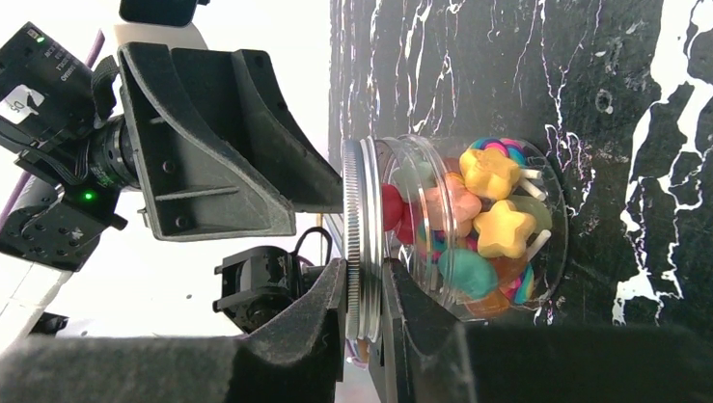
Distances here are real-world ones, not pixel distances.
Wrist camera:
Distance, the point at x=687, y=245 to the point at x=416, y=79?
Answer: 0.222 m
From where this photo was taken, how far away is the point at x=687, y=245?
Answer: 0.110 m
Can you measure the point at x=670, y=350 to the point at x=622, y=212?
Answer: 0.117 m
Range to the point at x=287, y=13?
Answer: 0.640 m
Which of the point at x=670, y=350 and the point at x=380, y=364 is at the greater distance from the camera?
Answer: The point at x=380, y=364
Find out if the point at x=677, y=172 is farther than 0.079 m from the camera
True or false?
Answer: True
